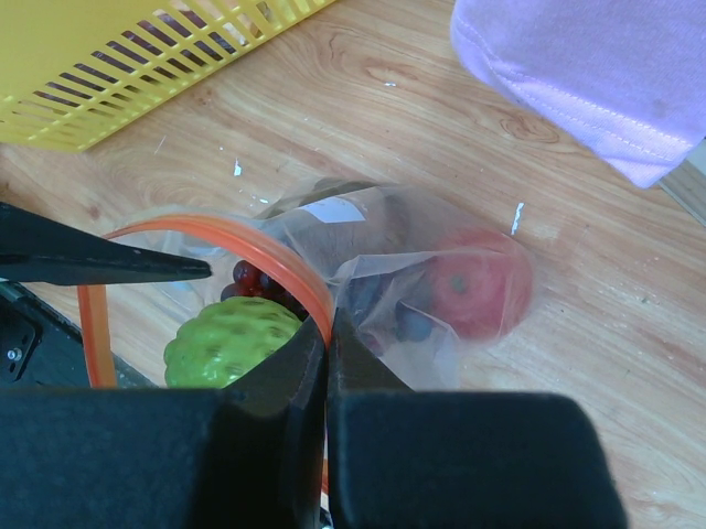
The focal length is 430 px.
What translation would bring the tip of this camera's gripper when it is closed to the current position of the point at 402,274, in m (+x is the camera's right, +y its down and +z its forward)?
(0.047, -0.009, 0.184)

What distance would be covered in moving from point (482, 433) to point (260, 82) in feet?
1.39

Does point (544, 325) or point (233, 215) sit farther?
point (233, 215)

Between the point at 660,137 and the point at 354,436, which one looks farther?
the point at 660,137

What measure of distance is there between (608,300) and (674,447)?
0.368 feet

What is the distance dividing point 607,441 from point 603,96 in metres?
0.28

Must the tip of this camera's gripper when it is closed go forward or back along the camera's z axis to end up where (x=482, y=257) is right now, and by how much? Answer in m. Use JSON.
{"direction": "forward", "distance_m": 0.185}

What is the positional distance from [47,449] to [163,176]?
442mm

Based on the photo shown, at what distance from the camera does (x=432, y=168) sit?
357 mm

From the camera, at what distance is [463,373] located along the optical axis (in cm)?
34.4

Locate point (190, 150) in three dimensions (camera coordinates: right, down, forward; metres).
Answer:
(-0.157, -0.110, 0.421)

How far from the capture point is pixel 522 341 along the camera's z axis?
0.33m

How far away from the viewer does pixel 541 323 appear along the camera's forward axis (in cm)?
33.0

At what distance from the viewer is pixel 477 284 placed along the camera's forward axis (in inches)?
13.17

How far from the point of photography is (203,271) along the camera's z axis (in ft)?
0.59

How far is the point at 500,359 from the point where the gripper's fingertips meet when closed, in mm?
233

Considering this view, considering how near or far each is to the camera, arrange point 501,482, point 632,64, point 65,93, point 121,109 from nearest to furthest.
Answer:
point 501,482 < point 632,64 < point 65,93 < point 121,109

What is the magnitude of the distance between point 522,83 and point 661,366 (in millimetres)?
266

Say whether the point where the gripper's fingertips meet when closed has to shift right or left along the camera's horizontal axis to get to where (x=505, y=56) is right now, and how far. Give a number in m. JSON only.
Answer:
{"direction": "right", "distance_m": 0.061}

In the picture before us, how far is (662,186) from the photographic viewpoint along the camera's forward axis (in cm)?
30.8

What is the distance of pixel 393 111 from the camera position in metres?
0.37

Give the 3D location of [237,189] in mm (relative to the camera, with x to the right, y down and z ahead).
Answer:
(-106, -69, 405)

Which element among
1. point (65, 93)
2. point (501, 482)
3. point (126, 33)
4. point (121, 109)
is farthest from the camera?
point (121, 109)

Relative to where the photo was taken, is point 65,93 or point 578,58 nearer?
point 578,58

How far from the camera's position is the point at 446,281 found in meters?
0.34

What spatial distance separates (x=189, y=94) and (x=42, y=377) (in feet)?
1.11

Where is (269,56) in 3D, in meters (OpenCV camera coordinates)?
(-0.075, -0.193, 0.401)
